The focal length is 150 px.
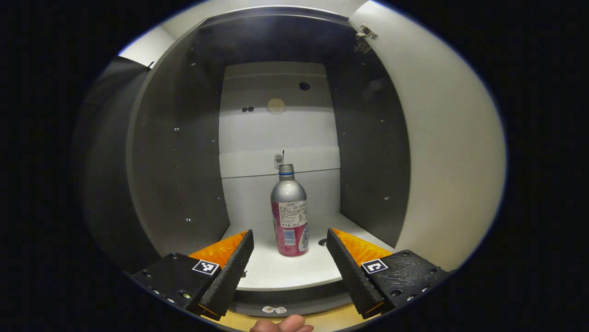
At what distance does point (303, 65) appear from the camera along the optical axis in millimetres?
406

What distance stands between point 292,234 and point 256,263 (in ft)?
0.313

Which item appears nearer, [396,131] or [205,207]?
[396,131]

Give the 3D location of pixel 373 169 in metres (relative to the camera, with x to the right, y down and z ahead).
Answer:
(0.162, 0.004, 0.263)

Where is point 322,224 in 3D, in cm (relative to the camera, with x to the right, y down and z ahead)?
(7.9, 17.2, 35.9)

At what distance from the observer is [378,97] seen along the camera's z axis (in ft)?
0.687

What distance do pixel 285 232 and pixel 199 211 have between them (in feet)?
0.537

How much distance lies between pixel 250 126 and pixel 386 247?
0.457 meters

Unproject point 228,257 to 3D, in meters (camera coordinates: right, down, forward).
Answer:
(-0.048, 0.077, 0.085)

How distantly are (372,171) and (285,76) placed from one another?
1.345 feet

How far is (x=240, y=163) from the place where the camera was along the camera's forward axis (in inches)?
14.74

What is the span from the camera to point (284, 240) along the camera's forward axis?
0.227 m

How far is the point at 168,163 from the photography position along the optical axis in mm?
151

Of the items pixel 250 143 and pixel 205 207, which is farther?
pixel 250 143

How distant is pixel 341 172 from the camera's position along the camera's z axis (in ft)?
1.349

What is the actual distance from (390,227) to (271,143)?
357mm

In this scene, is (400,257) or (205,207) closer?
(400,257)

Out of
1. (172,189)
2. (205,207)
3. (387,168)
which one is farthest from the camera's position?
(205,207)

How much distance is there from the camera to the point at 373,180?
266 millimetres

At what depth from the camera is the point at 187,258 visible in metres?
0.062

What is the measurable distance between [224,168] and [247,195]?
104mm

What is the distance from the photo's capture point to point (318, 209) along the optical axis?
41.4 centimetres

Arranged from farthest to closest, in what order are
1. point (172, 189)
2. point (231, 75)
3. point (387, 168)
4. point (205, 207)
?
point (231, 75) → point (205, 207) → point (387, 168) → point (172, 189)
